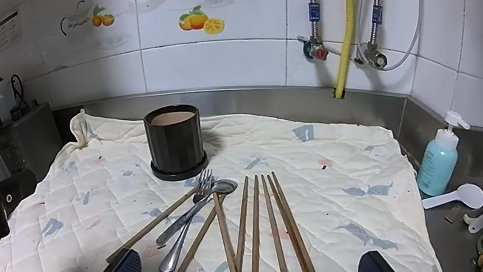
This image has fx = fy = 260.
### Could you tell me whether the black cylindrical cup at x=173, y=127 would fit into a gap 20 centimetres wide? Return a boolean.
true

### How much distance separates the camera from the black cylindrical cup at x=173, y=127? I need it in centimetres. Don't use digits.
forty-one centimetres

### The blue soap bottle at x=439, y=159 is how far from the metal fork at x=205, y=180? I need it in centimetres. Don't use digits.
forty-three centimetres

